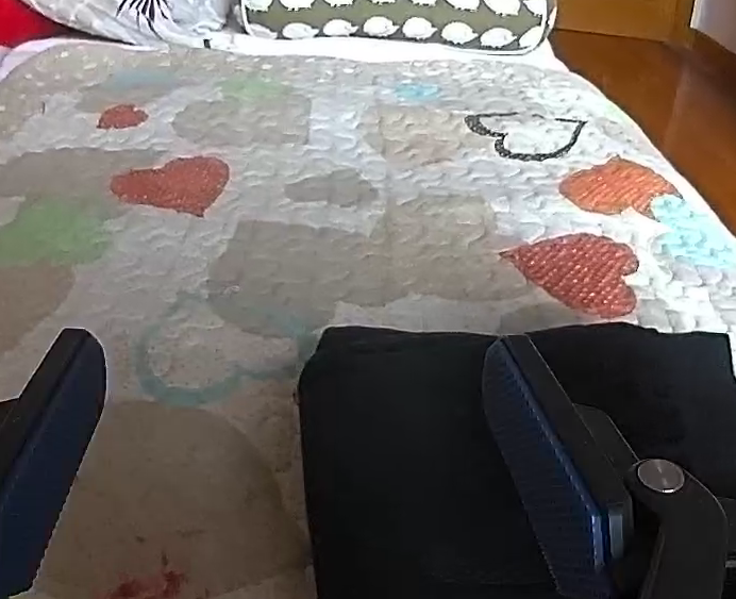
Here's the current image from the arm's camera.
pixel (0, 561) range from camera (inches): 2.6
pixel (451, 65)–pixel (246, 565) distance (inches): 24.9
nearer the camera, pixel (616, 28) or pixel (451, 65): pixel (451, 65)
measured distance pixel (44, 181) to pixel (729, 122) (inches): 92.5
camera-to-pixel (700, 12) distance (inches): 108.9
spatial distance pixel (616, 28) to pixel (0, 561) (inches): 131.5
